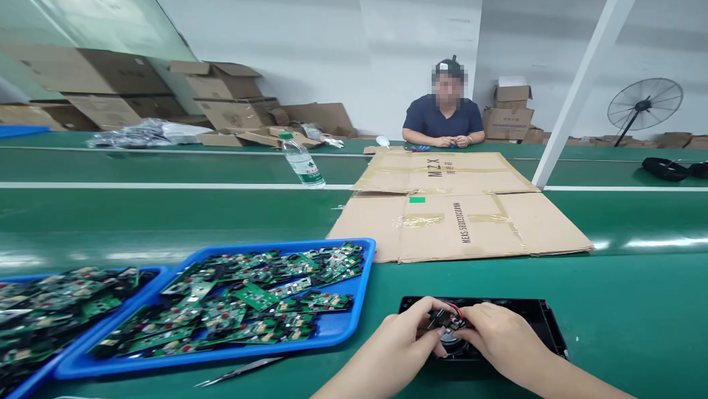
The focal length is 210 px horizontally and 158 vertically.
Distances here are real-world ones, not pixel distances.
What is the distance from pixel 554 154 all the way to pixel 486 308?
67.3 centimetres

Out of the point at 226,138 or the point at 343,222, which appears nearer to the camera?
the point at 343,222

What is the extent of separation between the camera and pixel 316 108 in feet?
10.719

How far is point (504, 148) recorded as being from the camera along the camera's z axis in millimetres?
1313

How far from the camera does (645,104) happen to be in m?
1.272

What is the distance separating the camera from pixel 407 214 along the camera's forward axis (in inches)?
24.14

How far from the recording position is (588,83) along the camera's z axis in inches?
14.87

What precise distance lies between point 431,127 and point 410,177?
0.728 metres

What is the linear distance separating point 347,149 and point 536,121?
9.114ft

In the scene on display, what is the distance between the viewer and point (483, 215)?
0.523 meters

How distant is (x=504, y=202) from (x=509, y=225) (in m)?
0.148

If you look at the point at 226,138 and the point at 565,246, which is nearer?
the point at 565,246

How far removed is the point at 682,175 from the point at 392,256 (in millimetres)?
1385

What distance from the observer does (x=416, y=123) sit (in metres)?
1.356

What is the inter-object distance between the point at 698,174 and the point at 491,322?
1.452m

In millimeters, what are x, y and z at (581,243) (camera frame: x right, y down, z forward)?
(509, 136, 335)

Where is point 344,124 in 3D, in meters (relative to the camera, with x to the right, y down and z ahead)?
(-0.080, -1.269, 3.239)

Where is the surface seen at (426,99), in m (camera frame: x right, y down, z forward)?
(0.397, -0.783, 1.281)

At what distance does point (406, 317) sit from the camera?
0.201 meters

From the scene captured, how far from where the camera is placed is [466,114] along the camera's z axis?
130.3cm
